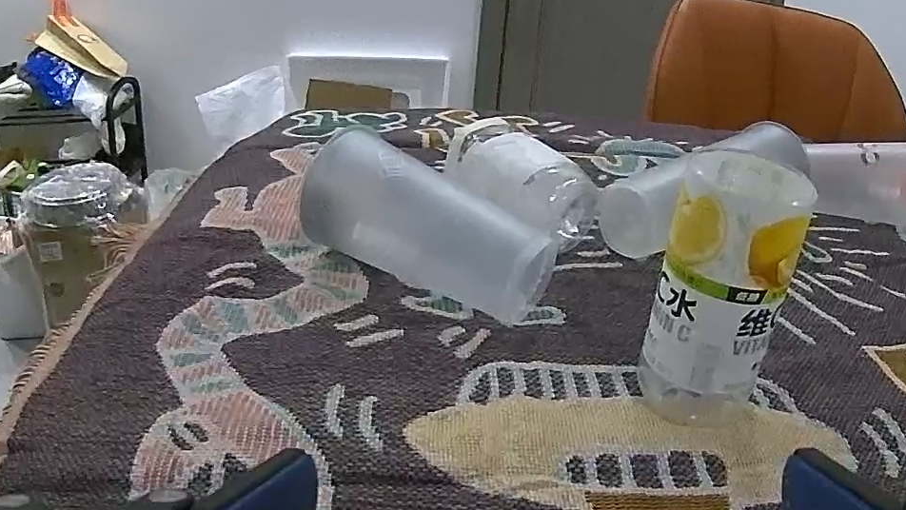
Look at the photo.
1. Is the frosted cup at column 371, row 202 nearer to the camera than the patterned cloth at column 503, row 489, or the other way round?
the patterned cloth
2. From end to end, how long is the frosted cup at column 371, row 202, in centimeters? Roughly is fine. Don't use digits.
sixteen centimetres
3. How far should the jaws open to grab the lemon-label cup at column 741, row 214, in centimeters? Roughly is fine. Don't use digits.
six centimetres
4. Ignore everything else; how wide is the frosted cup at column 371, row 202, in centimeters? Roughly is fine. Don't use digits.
seven centimetres
